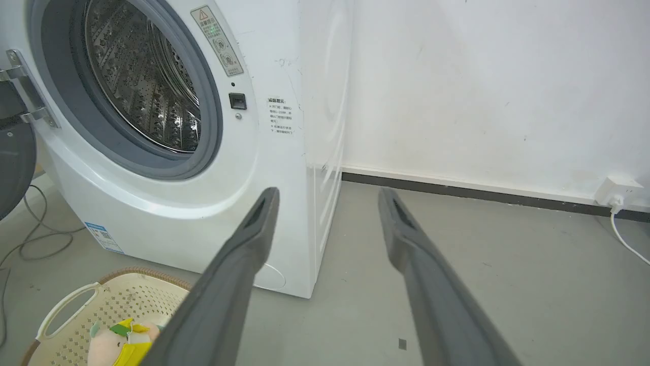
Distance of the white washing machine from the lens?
Approximately 586 millimeters.
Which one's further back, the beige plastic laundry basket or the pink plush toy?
The beige plastic laundry basket.
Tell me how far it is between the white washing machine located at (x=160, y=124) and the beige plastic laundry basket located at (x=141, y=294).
Approximately 389 millimeters.
